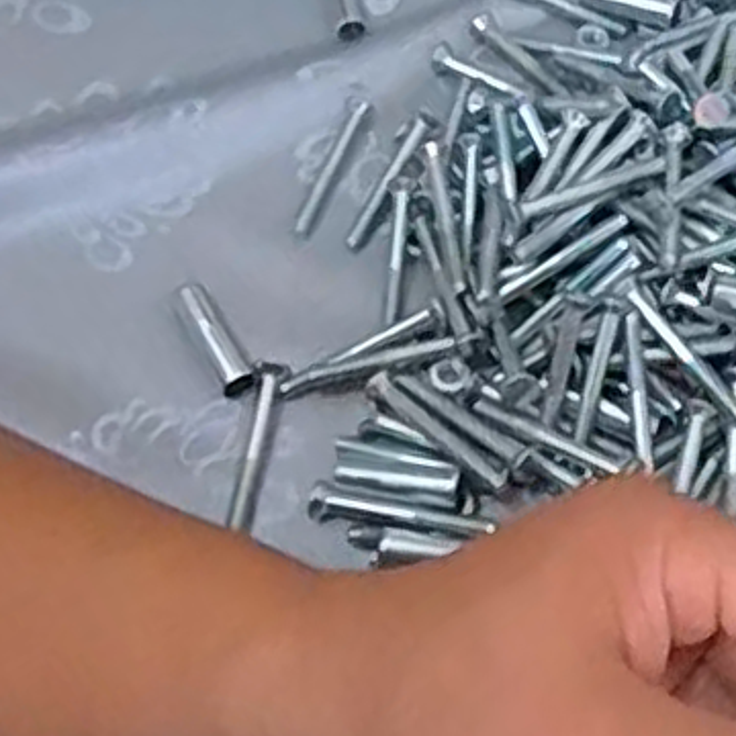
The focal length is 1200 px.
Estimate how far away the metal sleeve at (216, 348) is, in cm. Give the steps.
Edges: (184, 285), (246, 393)
Real size ≈ 3.9 cm
Size in pixels = sqrt((246 - 184)^2 + (393 - 285)^2) = 125 px
Depth = focal length * real size / size in pixels = 1200 * 3.9 / 125 = 37.4 cm
